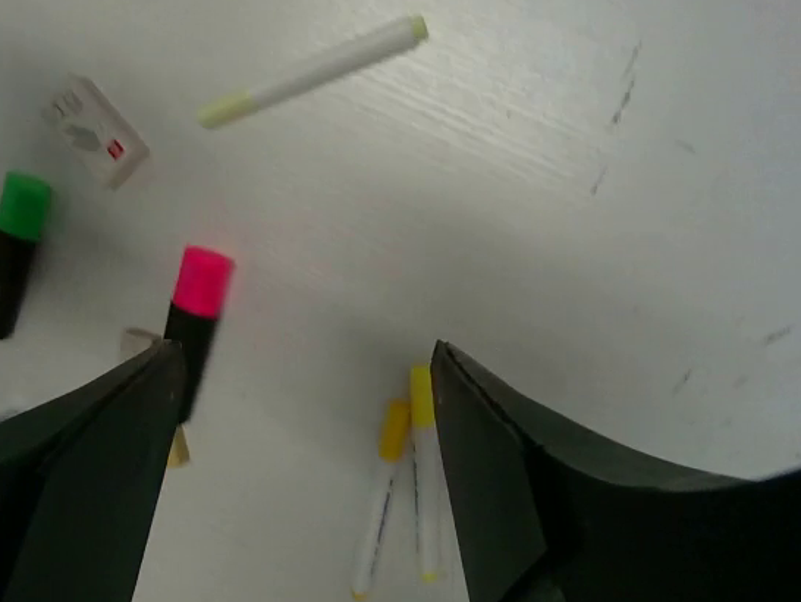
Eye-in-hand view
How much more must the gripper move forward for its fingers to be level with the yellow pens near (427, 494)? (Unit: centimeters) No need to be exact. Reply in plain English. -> Estimated 3 centimeters.
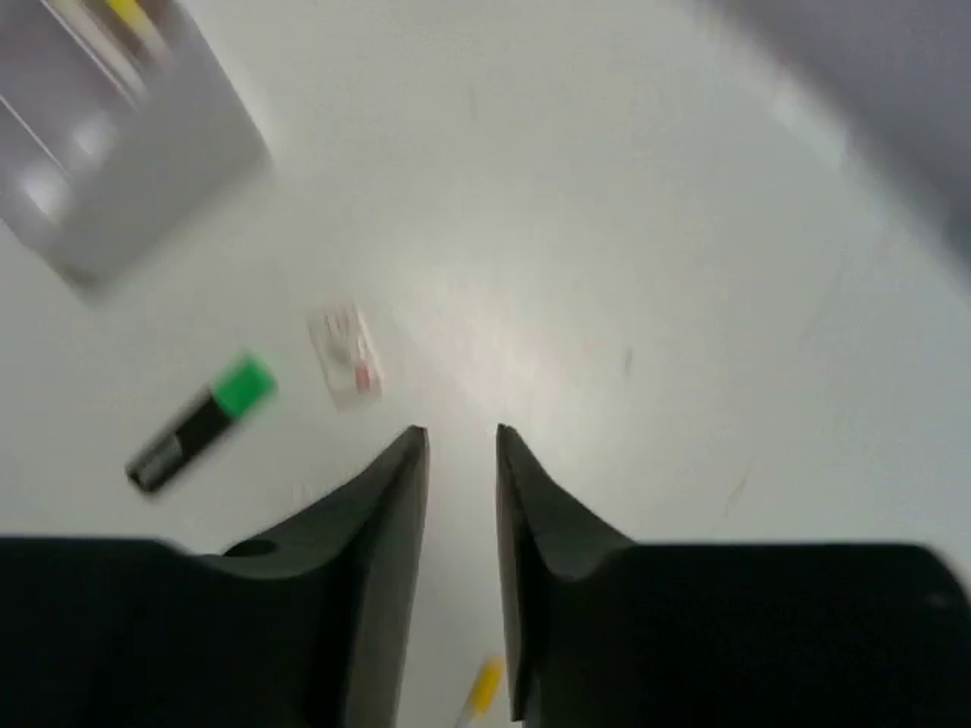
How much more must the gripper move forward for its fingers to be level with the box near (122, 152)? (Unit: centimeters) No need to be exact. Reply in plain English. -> Estimated 24 centimeters.
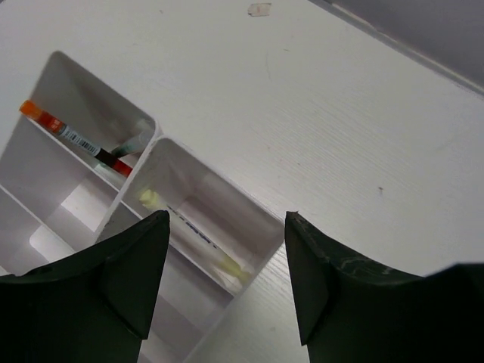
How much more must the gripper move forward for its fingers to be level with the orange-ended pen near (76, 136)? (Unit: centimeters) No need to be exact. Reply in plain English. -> Estimated 9 centimeters.
